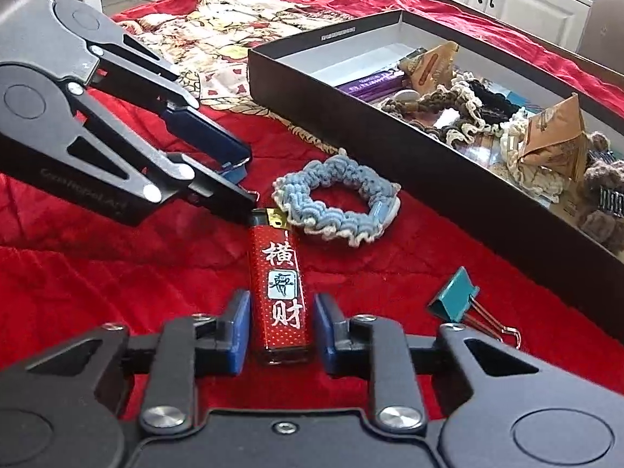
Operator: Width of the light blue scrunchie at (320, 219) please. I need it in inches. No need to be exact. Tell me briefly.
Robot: Around 2 in, I'd say.
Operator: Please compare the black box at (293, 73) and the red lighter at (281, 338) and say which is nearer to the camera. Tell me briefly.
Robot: the red lighter
